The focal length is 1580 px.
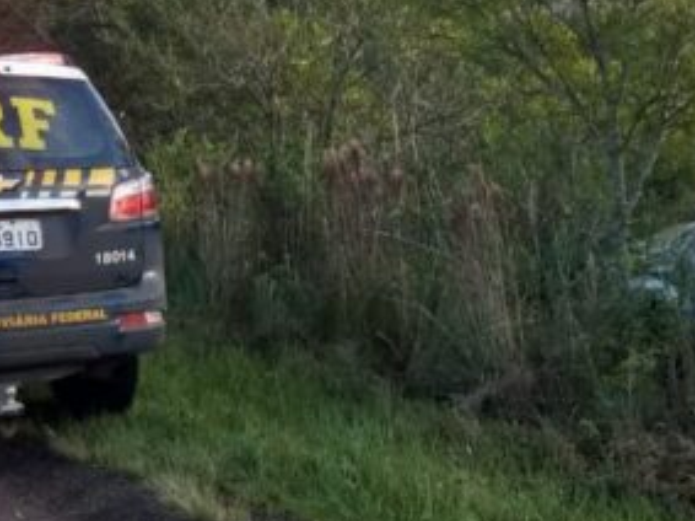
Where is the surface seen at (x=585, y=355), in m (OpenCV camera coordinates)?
(1.16, 0.46, 7.65)

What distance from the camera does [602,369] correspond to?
25.1 feet

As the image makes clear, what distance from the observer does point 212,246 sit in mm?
10608

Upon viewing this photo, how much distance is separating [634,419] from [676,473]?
0.77 m

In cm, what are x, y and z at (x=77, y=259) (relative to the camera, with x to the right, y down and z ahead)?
(-118, 0, 699)

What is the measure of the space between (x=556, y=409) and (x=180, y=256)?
451 cm

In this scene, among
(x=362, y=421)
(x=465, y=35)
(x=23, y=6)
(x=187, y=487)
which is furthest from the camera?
(x=23, y=6)

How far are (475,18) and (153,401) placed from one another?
326cm

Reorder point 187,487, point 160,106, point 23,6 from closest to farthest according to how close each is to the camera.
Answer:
point 187,487
point 160,106
point 23,6

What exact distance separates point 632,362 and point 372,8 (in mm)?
5545

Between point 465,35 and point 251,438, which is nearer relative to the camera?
point 251,438

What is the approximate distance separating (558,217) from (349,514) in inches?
119

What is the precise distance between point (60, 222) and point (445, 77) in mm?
4892

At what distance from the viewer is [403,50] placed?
1152 cm

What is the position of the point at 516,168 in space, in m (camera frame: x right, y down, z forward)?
(0.95, -0.52, 8.84)

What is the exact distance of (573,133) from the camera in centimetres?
936

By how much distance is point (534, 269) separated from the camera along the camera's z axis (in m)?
8.22

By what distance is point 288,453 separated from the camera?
672 cm

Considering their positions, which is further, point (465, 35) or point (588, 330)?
point (465, 35)

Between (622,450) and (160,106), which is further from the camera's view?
(160,106)

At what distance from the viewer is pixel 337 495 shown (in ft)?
20.1

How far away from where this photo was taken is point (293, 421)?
7.52 metres

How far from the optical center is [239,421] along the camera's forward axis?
7565 millimetres
